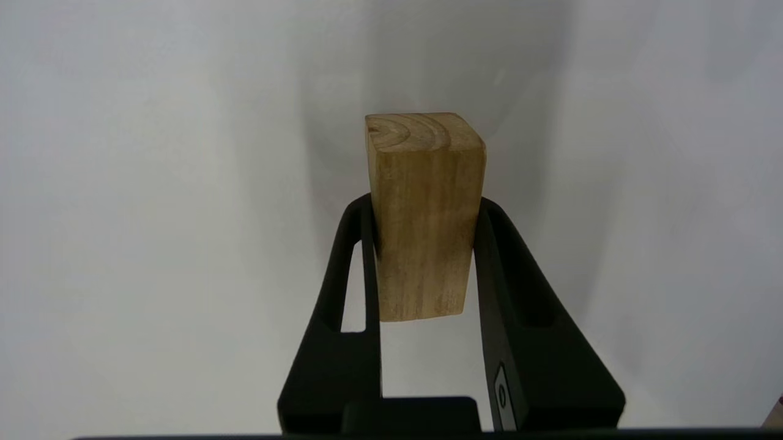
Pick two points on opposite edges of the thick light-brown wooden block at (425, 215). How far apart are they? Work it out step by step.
Real span ≈ 2.8 cm
Opposite edges: (375, 219), (478, 211)
Span in the image = sqrt((478 - 375)^2 + (219 - 211)^2) = 103 px
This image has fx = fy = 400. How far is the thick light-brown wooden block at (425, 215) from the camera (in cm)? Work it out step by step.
Distance from the camera = focal length * real span / span in the image = 400 * 2.8 / 103 = 10.9 cm
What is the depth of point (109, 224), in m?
0.149
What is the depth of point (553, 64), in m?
0.125
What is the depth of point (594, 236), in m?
0.156
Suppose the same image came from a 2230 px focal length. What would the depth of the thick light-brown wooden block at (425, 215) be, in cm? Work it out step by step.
Distance from the camera = focal length * real span / span in the image = 2230 * 2.8 / 103 = 60.6 cm
